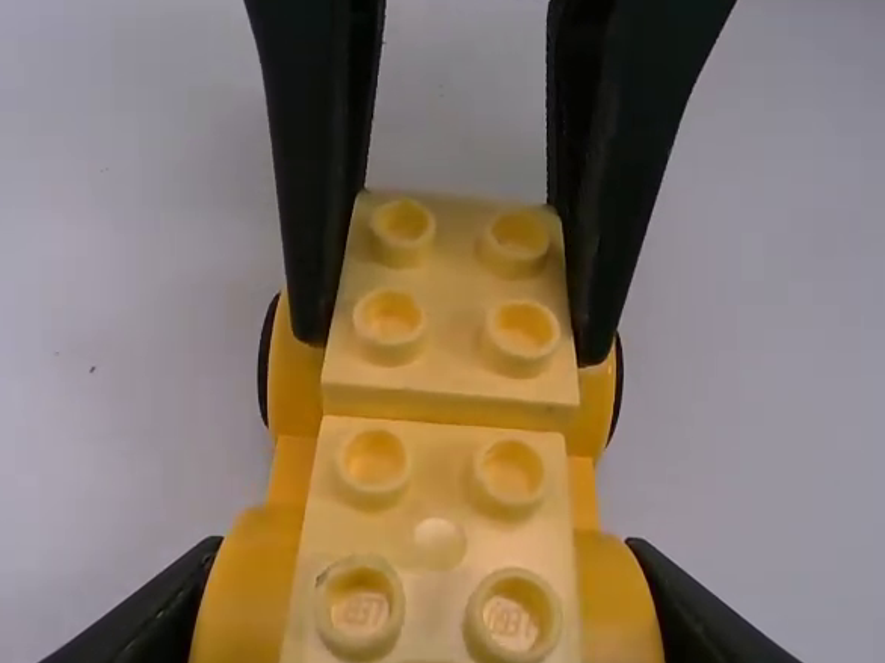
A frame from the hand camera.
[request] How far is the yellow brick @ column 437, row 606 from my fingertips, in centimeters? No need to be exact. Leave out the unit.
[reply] 3
